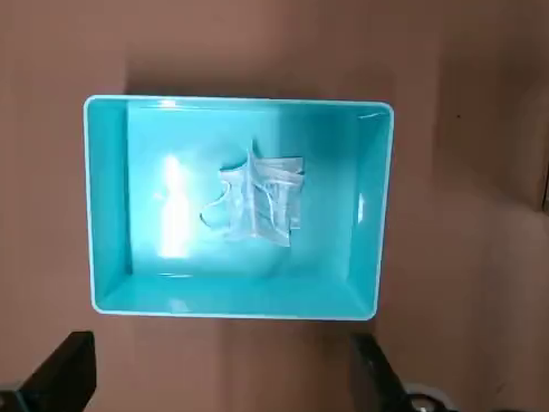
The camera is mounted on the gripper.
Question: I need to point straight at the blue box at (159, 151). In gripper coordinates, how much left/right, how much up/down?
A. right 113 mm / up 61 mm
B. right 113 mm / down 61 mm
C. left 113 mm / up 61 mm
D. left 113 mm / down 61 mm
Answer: C.

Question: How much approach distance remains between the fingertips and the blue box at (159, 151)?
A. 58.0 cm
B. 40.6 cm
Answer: B.

